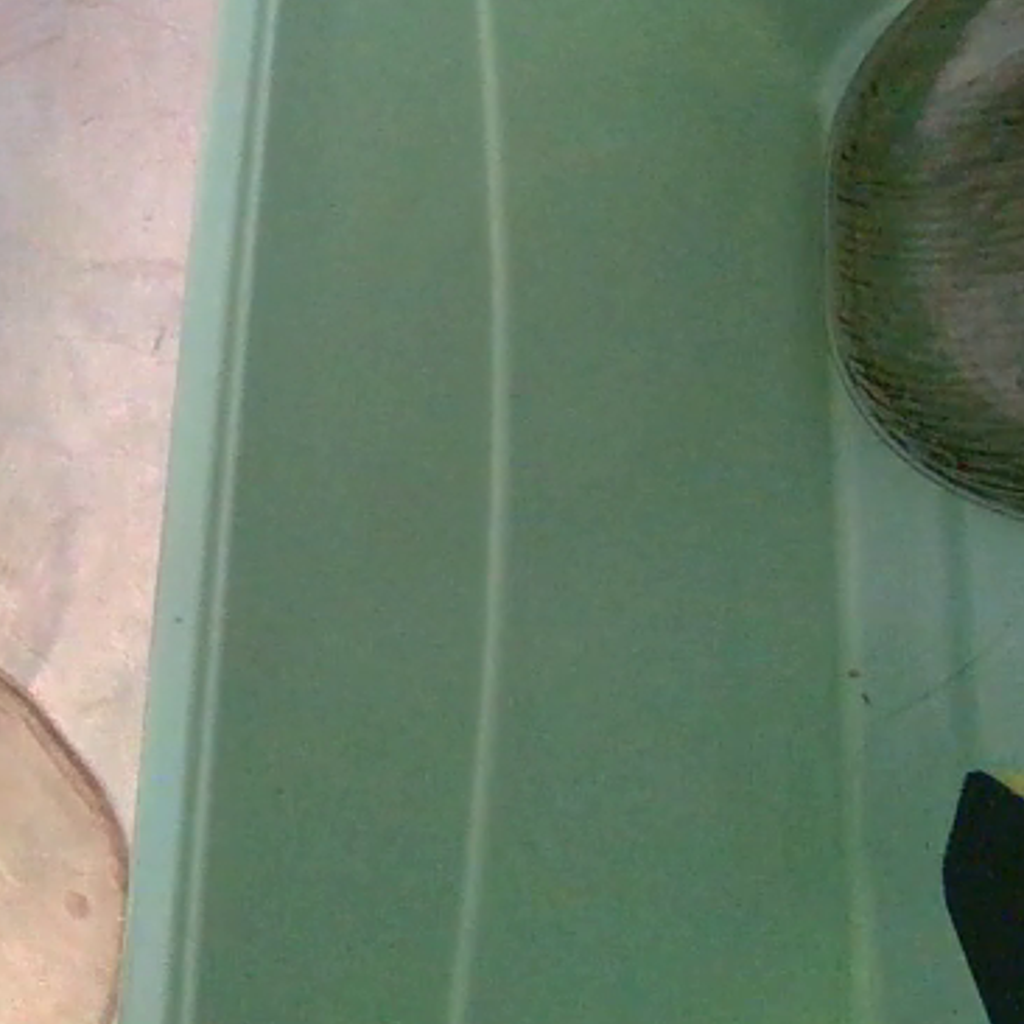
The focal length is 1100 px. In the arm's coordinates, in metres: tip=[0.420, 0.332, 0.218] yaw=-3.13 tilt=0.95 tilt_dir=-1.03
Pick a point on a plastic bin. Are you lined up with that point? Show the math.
Plastic bin: pixel (583, 675)
Spot straight below the gripper: (932, 798)
Gap right in the picture: about -0.027 m
Gap up in the picture: about 0.020 m
Picture right, in the arm's axes = (cos(yaw), sin(yaw)) = (cos(-3.13), sin(-3.13)) = (-1.000, -0.012)
Picture up, in the arm's axes = (-sin(yaw), cos(yaw)) = (0.012, -1.000)
Move = gap right * picture right + gap up * picture up = -0.027 * (-1.000, -0.012) + 0.020 * (0.012, -1.000) = (0.027, -0.020) m
Target = tip + move = (0.420, 0.332) + (0.027, -0.020) = (0.447, 0.312) m
Length of the move = sqrt(0.027^2 + (-0.020)^2) = 0.034 m
Lined up (within 0.02 m)? 0.034 >= 0.02, so no
